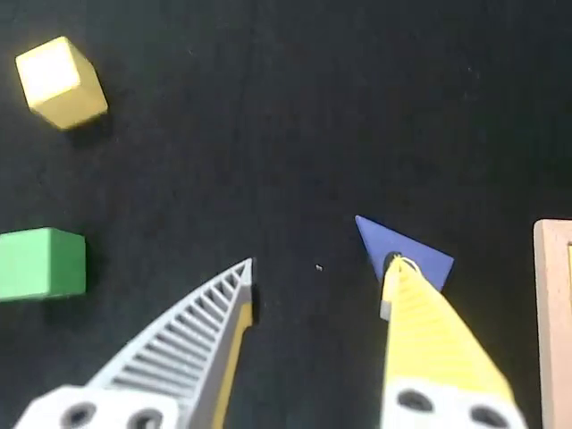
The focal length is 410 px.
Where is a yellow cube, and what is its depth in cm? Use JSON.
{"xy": [62, 80], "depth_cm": 20.8}
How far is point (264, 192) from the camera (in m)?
0.207
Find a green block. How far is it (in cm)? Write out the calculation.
Position in the image: (40, 261)
Edge pixels: (41, 228), (44, 297)
Size in the image = sqrt((44 - 41)^2 + (297 - 228)^2) = 69 px
Actual size: about 3.1 cm
Distance from the camera = focal length * actual size / size in the image = 410 * 3.1 / 69 = 18.4 cm
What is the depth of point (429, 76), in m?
0.210
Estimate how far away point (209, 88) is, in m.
0.224
